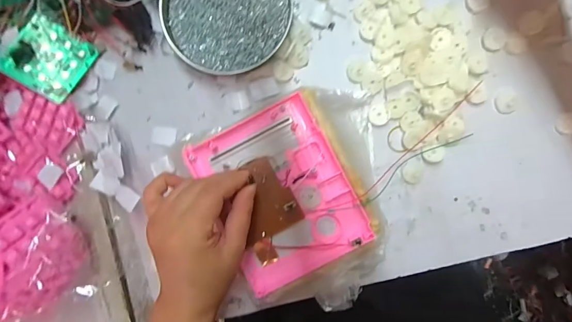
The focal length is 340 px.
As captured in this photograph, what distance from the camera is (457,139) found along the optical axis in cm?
35.4

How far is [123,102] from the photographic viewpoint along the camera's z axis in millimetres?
378

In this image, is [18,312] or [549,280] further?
[549,280]

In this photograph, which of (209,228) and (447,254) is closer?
(209,228)

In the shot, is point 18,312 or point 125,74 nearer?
point 18,312

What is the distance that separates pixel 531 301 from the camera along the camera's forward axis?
1.980 feet

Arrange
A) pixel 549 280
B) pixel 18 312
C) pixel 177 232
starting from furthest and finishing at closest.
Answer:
pixel 549 280, pixel 18 312, pixel 177 232

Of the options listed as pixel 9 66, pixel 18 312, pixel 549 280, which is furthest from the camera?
pixel 549 280

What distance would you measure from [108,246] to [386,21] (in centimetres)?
39.2

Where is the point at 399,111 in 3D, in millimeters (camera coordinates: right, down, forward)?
(122, -54, 361)

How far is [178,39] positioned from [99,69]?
0.318 feet

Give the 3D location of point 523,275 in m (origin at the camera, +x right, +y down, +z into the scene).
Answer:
(0.437, 0.210, 0.618)

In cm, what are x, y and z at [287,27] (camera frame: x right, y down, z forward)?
(0.1, -14.1, 35.4)

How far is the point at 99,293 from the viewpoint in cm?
36.3

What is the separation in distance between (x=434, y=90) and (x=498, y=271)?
460 mm

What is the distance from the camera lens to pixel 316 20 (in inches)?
14.39

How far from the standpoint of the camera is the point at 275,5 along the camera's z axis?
0.347 metres

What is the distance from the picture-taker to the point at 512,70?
355 mm

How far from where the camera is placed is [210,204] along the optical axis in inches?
10.32

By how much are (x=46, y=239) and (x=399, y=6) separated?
41.9 cm

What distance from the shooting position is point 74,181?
0.357m

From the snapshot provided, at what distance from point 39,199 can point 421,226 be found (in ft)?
1.290

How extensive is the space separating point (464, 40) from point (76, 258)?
454 millimetres
